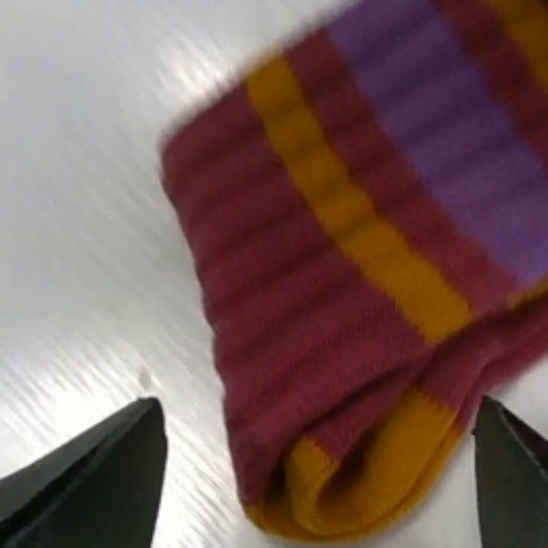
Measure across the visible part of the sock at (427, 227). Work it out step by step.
Physical span ≈ 8.6 cm
Endpoints: (289, 46), (530, 361)
Apparent span = √((530 - 289)² + (361 - 46)²) = 397 px
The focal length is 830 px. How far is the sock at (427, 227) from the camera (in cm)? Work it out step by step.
Distance = focal length · physical span / apparent span = 830 · 8.6 / 397 = 18.0 cm
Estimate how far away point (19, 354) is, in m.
0.197
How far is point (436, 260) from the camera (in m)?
0.166
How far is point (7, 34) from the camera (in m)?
0.213
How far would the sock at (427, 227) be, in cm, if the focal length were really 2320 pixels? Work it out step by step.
Distance = focal length · physical span / apparent span = 2320 · 8.6 / 397 = 50.3 cm
